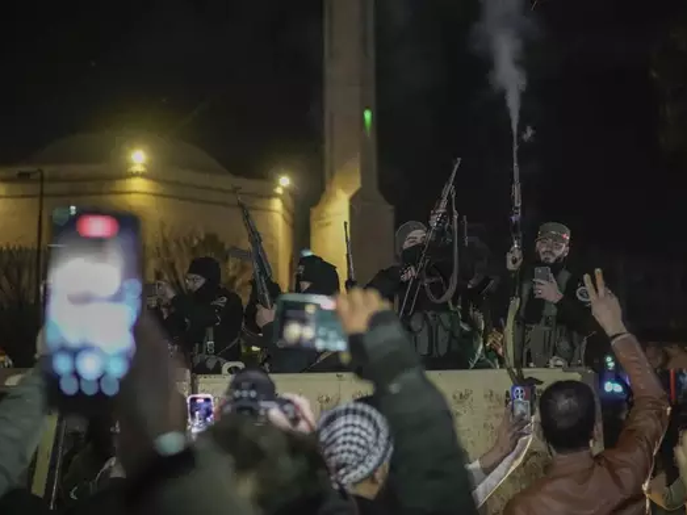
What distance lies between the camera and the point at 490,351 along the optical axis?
23.9ft

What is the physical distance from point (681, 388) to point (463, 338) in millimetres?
10997

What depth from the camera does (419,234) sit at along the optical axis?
7452mm

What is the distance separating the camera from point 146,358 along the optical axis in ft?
8.03

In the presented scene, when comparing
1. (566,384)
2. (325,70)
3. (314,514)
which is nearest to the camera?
(314,514)

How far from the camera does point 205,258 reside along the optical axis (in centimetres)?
822

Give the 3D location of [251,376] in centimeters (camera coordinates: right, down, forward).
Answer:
(-27, 35, 279)

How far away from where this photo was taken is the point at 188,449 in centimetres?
209

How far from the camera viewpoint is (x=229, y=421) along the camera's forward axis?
2188 millimetres

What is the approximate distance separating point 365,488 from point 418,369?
368 millimetres

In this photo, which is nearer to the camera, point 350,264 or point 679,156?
point 350,264

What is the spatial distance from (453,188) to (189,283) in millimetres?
2311

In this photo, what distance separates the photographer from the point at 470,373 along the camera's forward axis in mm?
5589

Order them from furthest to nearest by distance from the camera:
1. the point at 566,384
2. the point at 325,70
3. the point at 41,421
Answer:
the point at 325,70 → the point at 566,384 → the point at 41,421

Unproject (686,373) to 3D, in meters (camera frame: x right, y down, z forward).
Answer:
(5.80, 1.97, 16.48)

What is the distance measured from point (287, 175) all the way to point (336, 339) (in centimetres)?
4048

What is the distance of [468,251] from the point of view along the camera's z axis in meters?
7.82

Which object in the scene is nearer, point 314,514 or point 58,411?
point 314,514

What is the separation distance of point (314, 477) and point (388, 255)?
32566 millimetres

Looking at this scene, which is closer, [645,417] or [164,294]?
[645,417]

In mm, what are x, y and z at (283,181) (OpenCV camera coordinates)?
(-2710, -3386, 43029)

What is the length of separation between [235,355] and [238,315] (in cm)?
33

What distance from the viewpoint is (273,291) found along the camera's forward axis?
26.1ft
